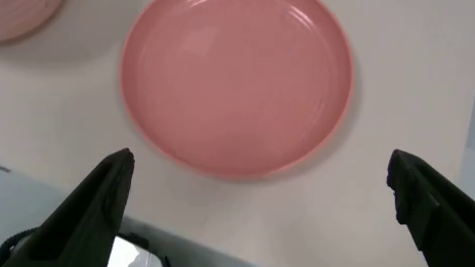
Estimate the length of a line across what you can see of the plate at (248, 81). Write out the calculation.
True size: about 16.6 cm
Edges: (121, 81), (352, 81)
Size in pixels = 352 - 121 = 231 px
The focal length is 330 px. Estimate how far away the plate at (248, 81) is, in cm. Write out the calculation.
Depth = focal length * true size / size in pixels = 330 * 16.6 / 231 = 23.7 cm
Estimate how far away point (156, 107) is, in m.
0.249
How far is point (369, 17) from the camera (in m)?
0.263
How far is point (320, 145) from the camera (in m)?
0.225
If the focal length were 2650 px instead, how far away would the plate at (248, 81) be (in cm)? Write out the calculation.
Depth = focal length * true size / size in pixels = 2650 * 16.6 / 231 = 190.4 cm
